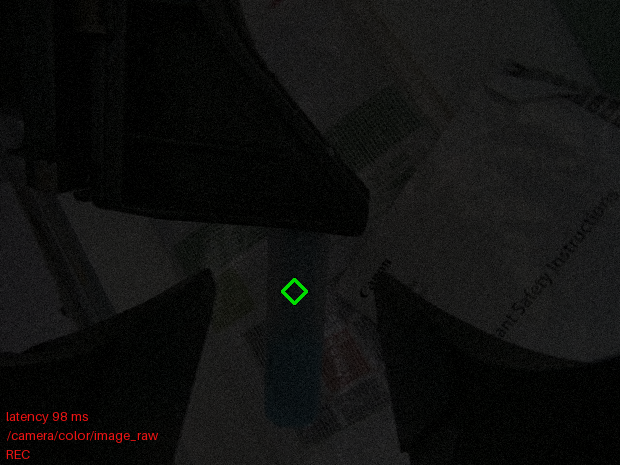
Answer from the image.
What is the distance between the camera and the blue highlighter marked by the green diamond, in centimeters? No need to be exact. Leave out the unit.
14
